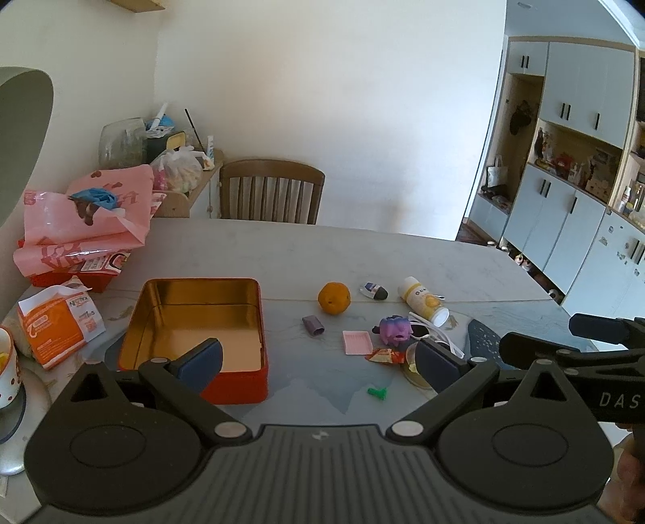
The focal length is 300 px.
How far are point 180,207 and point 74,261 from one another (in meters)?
0.404

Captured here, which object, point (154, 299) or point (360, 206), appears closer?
point (154, 299)

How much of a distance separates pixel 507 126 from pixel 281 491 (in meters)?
3.593

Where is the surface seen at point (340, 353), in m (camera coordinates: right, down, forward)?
(0.030, 0.126, 0.437)

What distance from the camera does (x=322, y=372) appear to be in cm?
40.1

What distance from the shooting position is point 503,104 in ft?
7.857

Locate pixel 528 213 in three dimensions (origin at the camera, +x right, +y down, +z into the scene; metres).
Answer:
(1.885, -0.504, 2.222)

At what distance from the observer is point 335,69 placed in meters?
1.080

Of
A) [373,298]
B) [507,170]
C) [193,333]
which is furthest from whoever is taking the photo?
[507,170]

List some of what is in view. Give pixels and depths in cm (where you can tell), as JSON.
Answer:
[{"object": "wooden chair", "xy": [272, 191], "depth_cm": 130.4}, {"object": "red box", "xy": [98, 281]}, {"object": "pink card", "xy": [356, 342], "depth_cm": 45.6}, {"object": "open red tin", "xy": [193, 322], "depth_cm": 44.1}, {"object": "white bottle", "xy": [423, 300], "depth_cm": 51.2}, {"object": "mug", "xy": [8, 375]}]

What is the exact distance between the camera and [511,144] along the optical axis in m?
2.615

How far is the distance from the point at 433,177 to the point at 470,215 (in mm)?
2011

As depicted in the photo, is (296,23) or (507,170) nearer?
(296,23)

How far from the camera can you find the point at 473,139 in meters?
1.313

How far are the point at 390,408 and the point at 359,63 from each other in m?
1.284

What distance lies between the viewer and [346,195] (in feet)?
4.661

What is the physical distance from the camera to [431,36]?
1.001 meters

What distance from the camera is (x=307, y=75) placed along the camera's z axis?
3.550 ft
